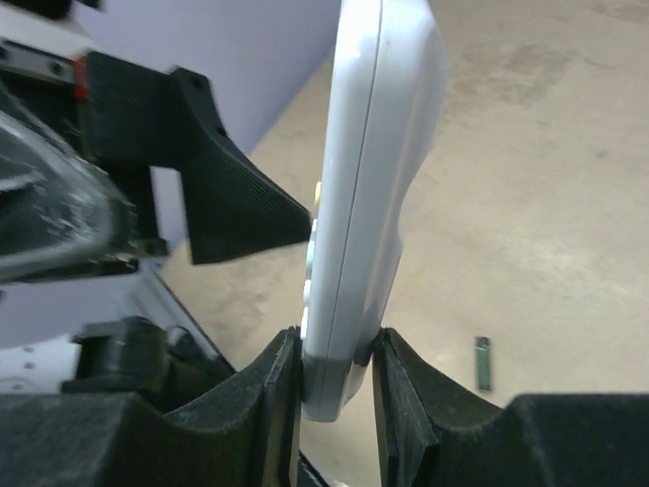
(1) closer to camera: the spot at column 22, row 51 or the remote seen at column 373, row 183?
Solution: remote seen at column 373, row 183
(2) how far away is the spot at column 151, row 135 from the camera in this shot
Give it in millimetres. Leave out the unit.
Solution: 214
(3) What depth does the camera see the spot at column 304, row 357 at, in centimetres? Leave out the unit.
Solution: 12.0
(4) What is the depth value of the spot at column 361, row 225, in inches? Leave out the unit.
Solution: 3.4
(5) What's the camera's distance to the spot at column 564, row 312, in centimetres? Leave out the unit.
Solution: 32.8
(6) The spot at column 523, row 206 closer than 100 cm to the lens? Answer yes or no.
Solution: yes
